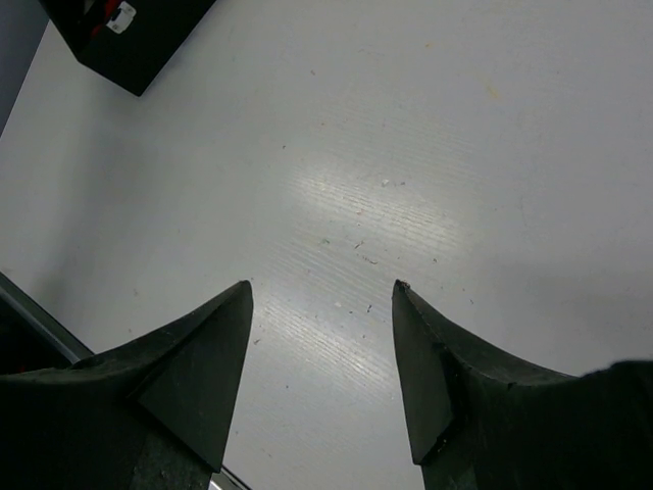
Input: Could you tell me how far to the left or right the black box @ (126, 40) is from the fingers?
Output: 0.218 meters left.
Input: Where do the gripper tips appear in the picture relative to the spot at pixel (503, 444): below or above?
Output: Above.
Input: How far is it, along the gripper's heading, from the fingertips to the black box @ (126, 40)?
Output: 0.349 meters.
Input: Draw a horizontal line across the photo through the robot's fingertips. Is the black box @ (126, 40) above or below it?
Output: Above.
